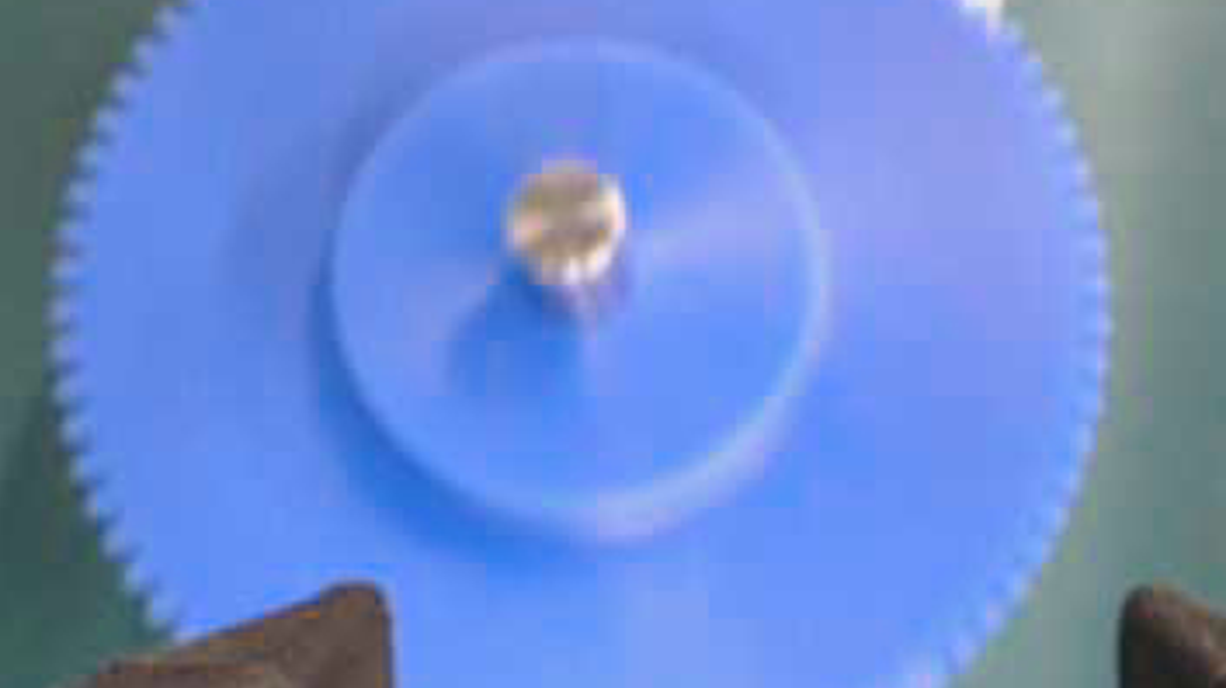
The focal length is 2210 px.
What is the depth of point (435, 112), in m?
0.224
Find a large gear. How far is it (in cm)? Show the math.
Pixel: (692, 526)
Edges: (165, 7), (996, 624)
Span in pixels = √((996 - 165)² + (624 - 7)²) = 1035 px
Real span ≈ 11.0 cm
Depth = focal length × real span / span in pixels = 2210 × 11.0 / 1035 = 23.5 cm
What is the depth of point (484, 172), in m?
0.224
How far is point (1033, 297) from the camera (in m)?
0.236
